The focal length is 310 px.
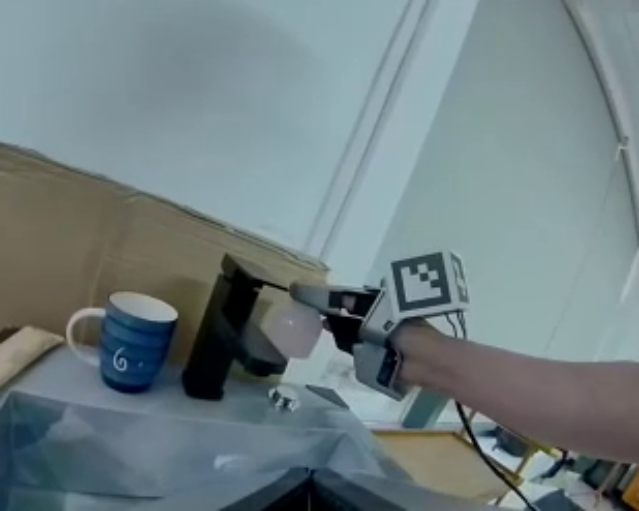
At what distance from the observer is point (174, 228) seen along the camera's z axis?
1.265 feet

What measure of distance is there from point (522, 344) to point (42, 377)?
1.803 metres

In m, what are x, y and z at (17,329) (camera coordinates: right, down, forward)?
(-0.378, 0.076, 0.287)

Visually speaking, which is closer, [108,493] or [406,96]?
[108,493]

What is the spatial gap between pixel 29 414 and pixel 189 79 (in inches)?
17.18

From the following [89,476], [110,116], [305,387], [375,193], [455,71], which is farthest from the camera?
[455,71]

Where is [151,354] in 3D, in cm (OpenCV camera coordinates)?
(-17.3, 9.8, 28.4)

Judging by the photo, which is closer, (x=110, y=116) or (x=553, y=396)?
(x=553, y=396)

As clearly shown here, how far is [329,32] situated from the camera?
18.25 inches

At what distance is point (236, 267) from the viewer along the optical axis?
0.321m

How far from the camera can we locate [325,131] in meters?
0.493

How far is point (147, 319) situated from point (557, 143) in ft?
5.333

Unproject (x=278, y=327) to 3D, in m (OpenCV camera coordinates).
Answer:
(-0.053, 0.092, 0.388)

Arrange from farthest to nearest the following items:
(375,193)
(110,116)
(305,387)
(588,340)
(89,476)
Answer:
(588,340), (375,193), (305,387), (110,116), (89,476)

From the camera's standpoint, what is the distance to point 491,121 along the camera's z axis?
0.942 m

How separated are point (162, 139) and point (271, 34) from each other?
8.74 inches

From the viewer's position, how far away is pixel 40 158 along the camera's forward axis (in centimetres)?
30.2

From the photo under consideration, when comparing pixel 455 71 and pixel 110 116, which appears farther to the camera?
pixel 455 71

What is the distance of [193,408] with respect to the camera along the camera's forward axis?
0.308 metres

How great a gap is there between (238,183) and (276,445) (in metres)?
0.365

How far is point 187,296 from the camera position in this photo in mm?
403

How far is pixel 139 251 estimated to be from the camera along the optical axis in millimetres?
367

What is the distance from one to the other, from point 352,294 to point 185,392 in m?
0.231
